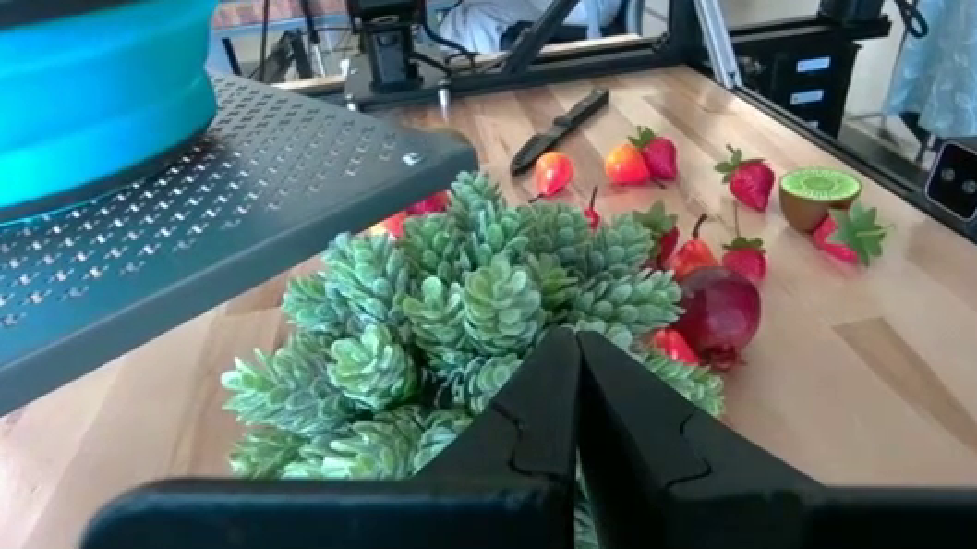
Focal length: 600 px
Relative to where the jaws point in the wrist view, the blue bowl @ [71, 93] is 42 mm up.
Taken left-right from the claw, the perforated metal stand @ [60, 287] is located 157 mm to the left.
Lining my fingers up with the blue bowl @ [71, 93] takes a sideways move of 162 mm to the left.
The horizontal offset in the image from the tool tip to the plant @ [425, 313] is 37 mm to the left.
